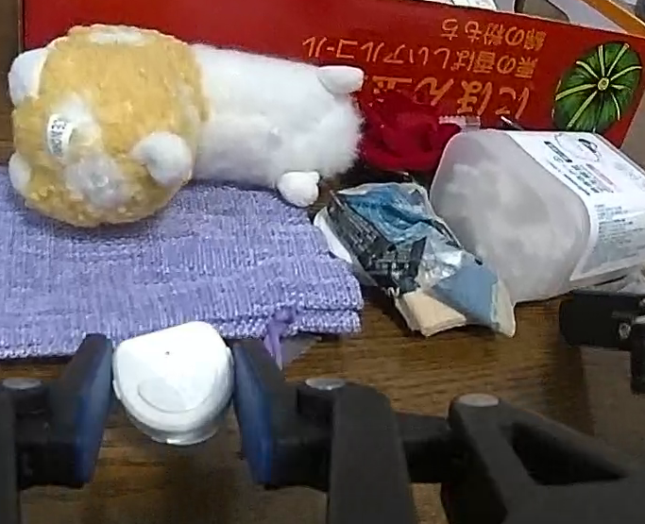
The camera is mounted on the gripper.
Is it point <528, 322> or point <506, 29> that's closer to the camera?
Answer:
point <528, 322>
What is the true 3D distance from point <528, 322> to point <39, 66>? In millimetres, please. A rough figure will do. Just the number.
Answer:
180
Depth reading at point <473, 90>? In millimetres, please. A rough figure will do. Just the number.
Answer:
323
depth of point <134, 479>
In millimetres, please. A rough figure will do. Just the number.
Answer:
164
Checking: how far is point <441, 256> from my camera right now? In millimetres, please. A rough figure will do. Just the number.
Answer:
222
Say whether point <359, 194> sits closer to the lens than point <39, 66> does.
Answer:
no
